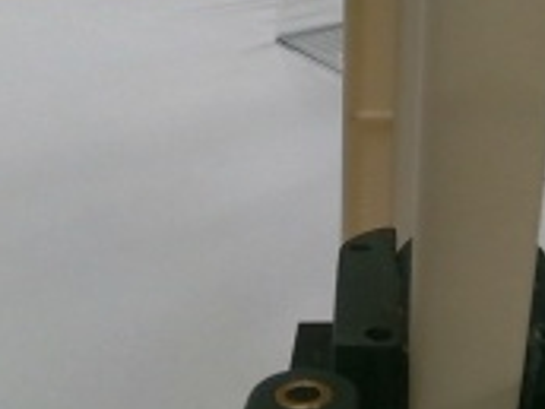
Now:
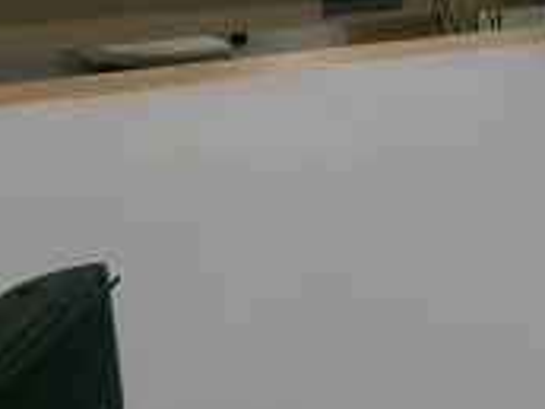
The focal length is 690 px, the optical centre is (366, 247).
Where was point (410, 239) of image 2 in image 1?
out of view
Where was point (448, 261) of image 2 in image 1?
out of view
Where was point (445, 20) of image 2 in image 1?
out of view
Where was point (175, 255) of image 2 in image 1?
out of view
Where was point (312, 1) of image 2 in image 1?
out of view
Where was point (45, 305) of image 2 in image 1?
on the gripper
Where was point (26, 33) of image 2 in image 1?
out of view
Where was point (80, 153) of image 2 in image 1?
out of view
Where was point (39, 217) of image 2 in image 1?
out of view
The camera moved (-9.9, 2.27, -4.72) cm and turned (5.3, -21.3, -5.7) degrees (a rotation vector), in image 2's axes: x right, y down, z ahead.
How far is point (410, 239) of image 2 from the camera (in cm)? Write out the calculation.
In image 1: out of view, so can't triangulate
Depth by eye ≈ 29.6 cm
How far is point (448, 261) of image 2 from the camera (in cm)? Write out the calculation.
In image 1: out of view, so can't triangulate
Depth by eye ≈ 28.4 cm
